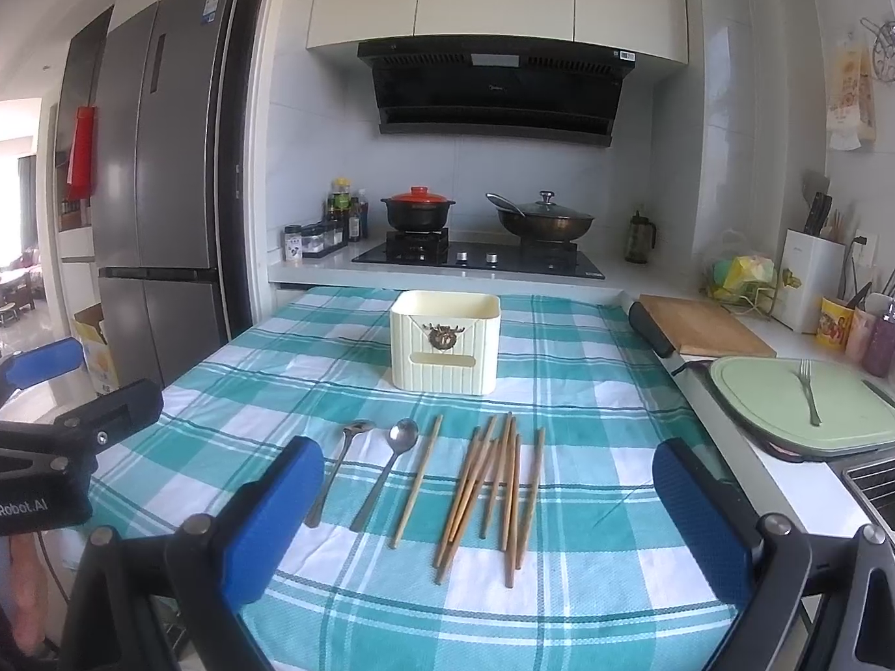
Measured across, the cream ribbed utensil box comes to 15.9 centimetres.
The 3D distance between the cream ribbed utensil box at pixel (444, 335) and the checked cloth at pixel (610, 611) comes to 42.0 centimetres.
